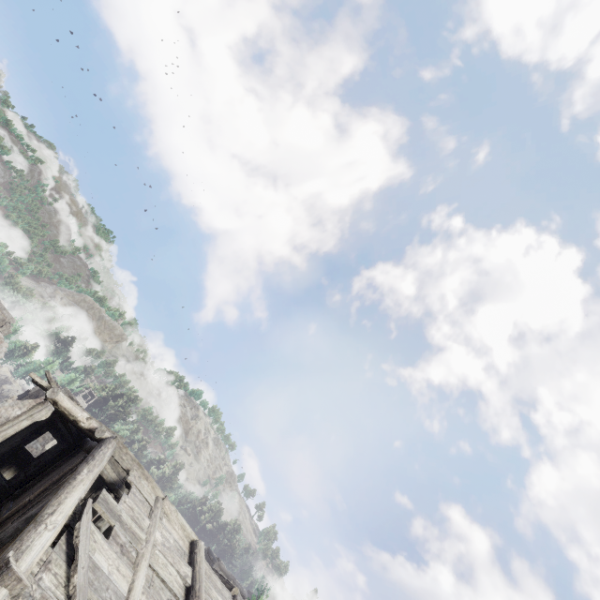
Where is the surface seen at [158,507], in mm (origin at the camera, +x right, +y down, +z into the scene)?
(-4490, 6608, 9547)

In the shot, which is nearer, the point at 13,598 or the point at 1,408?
the point at 13,598

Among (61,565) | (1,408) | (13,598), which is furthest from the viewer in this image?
(1,408)

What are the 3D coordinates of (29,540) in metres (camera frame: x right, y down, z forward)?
(-4.81, 4.27, 5.33)

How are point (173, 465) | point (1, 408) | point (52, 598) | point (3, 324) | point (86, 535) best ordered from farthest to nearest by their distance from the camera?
point (173, 465)
point (3, 324)
point (1, 408)
point (86, 535)
point (52, 598)

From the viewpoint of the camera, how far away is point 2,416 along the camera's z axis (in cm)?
2959

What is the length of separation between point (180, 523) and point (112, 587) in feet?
13.3

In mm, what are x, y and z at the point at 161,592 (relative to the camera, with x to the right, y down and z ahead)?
(-3500, 7416, 7594)

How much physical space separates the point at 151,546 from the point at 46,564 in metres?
3.36

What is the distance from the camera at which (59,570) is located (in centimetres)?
554

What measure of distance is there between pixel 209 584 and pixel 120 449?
17.1 feet

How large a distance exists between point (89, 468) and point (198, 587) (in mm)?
4620

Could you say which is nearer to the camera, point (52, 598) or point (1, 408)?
point (52, 598)

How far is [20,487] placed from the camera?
11.3 m

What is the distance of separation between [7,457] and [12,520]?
306 inches

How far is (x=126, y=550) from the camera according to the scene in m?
7.39

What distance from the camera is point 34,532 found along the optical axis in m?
5.52

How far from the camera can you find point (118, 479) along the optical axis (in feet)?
43.0

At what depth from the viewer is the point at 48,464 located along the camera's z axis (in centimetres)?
1201

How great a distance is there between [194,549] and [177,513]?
4.02 ft

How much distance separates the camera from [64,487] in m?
7.02

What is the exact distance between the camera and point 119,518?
785 centimetres

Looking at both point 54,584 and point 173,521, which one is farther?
point 173,521
